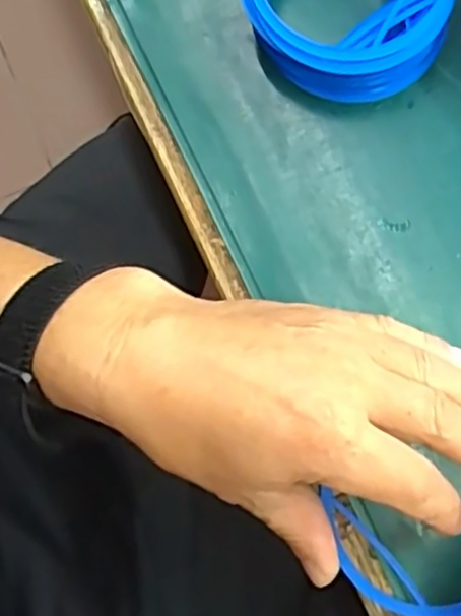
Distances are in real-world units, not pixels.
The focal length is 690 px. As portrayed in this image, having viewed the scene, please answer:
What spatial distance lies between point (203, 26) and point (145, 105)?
0.161 ft

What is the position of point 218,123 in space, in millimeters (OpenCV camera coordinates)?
(-5, -90, 336)

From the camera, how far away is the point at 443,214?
31.1 cm

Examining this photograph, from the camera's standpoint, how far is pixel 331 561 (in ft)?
0.978

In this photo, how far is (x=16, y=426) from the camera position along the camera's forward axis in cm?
41.0

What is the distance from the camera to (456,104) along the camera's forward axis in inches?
12.40

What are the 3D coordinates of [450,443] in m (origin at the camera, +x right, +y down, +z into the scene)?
(0.088, 0.054, 0.270)

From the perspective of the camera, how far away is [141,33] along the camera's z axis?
0.348 m

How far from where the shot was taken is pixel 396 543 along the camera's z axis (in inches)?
11.91

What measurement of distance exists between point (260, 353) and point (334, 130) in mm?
126

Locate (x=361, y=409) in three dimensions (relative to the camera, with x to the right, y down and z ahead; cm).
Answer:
(5.0, 3.7, 25.6)

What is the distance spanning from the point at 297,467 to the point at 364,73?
17.2cm

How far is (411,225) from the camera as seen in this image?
31.4cm

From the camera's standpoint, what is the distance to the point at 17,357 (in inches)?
11.13

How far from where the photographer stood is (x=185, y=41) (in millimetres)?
342

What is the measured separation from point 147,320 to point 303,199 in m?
0.097

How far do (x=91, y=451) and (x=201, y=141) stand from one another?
231mm

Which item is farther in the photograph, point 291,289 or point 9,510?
point 9,510

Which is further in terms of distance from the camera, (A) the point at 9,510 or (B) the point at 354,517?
(A) the point at 9,510

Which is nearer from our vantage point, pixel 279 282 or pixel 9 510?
pixel 279 282
